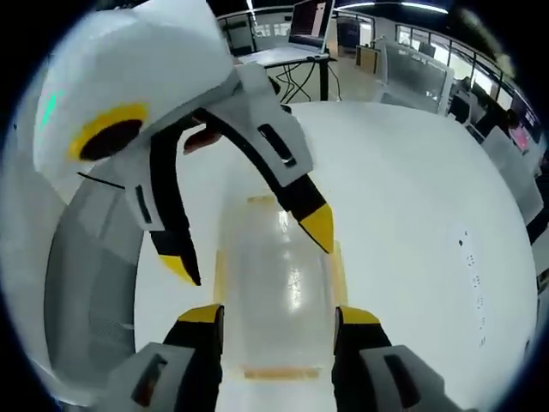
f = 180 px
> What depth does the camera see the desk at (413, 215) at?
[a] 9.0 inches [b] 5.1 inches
a
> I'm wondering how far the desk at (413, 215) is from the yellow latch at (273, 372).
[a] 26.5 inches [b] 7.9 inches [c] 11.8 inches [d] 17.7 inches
c
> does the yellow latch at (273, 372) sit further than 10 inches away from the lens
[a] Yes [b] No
b
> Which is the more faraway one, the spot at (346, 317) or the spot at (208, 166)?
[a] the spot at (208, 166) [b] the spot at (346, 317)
a
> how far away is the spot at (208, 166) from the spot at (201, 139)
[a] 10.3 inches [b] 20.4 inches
a
